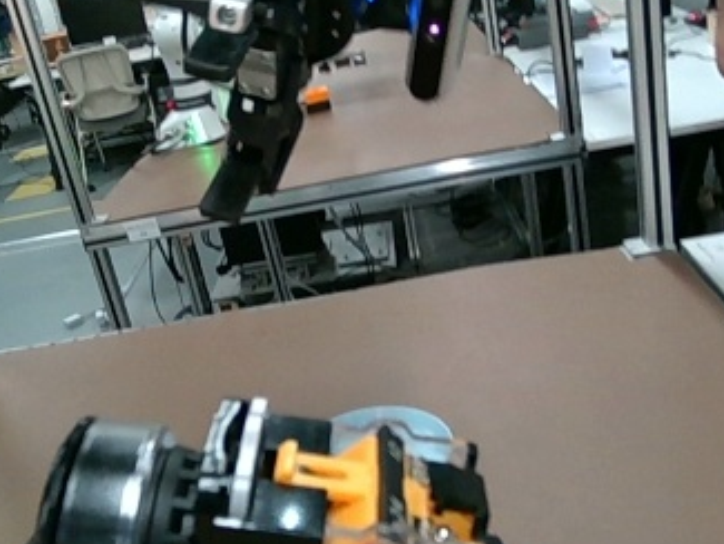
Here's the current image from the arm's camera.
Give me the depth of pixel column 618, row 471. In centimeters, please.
Depth: 88.5 centimeters.

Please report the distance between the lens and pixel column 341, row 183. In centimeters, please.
It's roughly 202.8 centimeters from the lens.

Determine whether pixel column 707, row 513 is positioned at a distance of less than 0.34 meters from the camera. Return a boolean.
false

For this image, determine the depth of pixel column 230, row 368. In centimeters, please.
I'd say 123.8 centimeters.

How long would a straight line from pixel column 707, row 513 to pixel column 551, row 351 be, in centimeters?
It comes to 34.7 centimeters.

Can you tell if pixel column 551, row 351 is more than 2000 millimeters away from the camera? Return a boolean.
false

